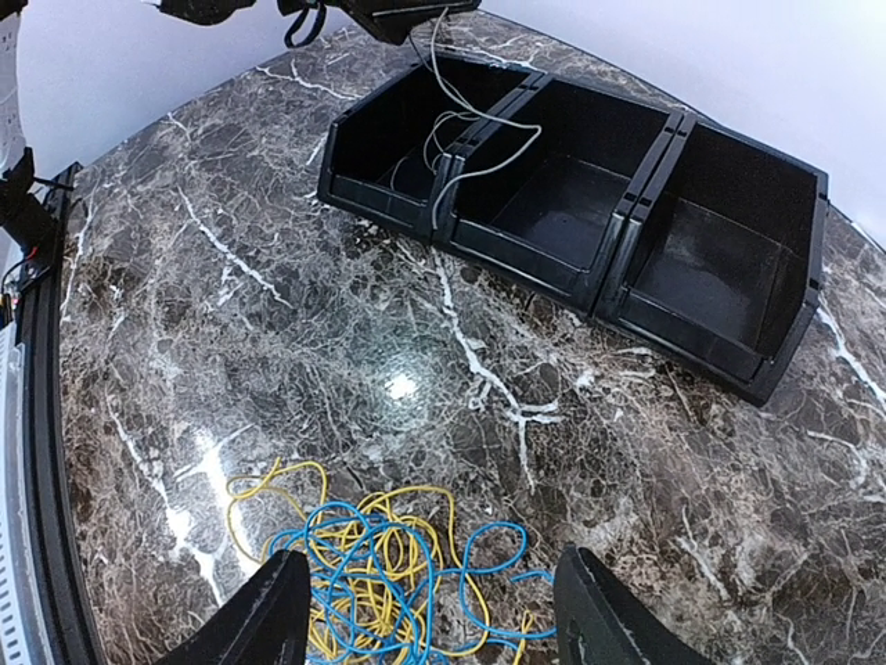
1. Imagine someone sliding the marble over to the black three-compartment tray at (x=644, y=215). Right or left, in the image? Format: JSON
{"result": "right"}
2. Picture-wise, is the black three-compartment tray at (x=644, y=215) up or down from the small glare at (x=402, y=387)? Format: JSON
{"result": "up"}
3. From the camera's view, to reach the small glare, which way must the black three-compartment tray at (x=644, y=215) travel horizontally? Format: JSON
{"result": "left"}
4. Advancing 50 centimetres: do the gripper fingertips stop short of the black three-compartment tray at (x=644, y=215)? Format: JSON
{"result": false}
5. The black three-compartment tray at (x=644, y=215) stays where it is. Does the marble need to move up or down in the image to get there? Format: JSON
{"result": "up"}
